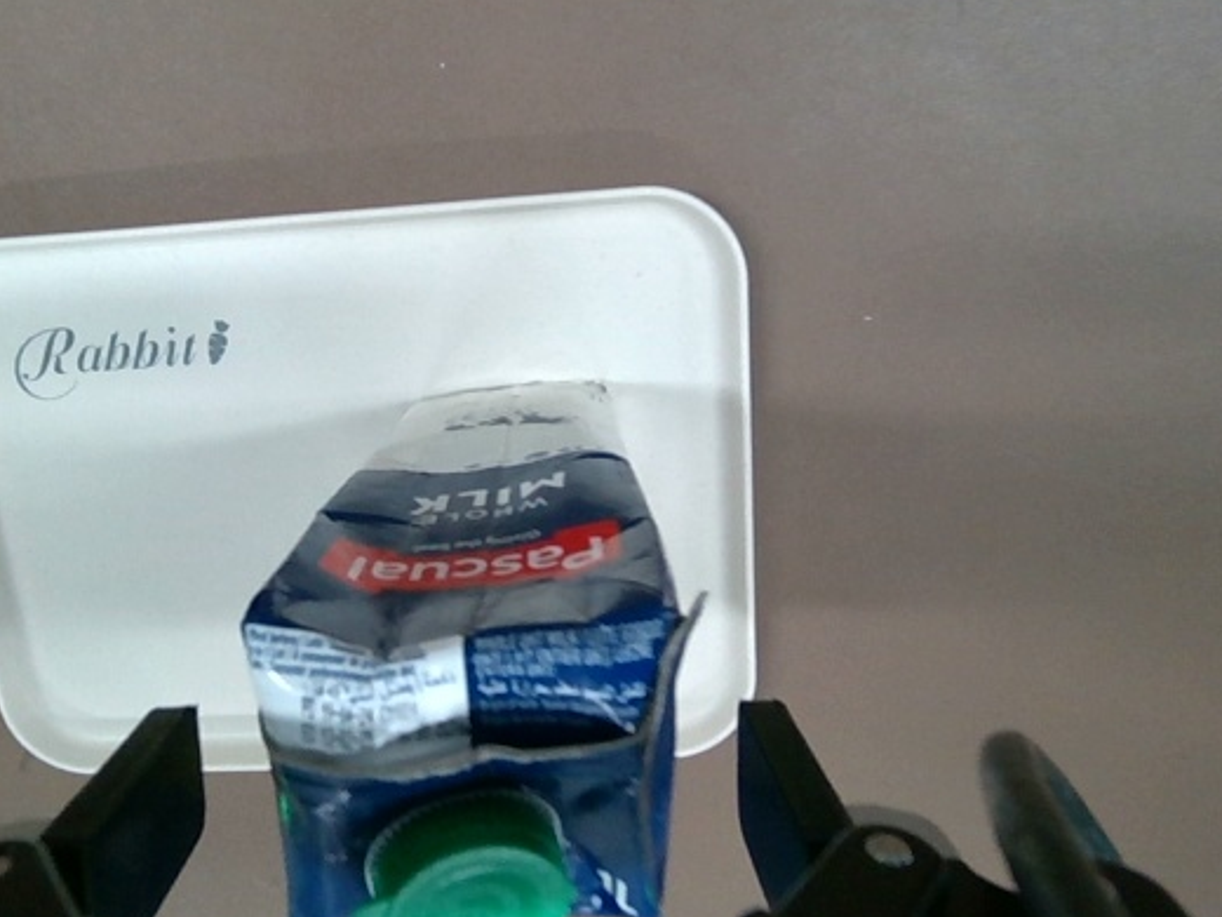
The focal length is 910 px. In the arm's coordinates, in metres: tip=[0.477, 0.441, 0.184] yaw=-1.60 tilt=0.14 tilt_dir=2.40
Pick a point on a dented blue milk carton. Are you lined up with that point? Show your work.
Dented blue milk carton: pixel (464, 643)
Where the gripper would land: (470, 718)
Error right in the picture ≈ 0.003 m
Error up in the picture ≈ 0.027 m
Picture right, in the arm's axes = (cos(yaw), sin(yaw)) = (cos(-1.60), sin(-1.60)) = (-0.029, -1.000)
Picture up, in the arm's axes = (-sin(yaw), cos(yaw)) = (1.000, -0.029)
Move = error right × picture right + error up × picture up = 0.003 × (-0.029, -1.000) + 0.027 × (1.000, -0.029) = (0.027, -0.004) m
Target = tip + move = (0.477, 0.441) + (0.027, -0.004) = (0.504, 0.437) m
Length of the move = √(0.027² + (-0.004)²) = 0.027 m
Lined up (within 0.02 m)? 0.027 ≥ 0.02, so no
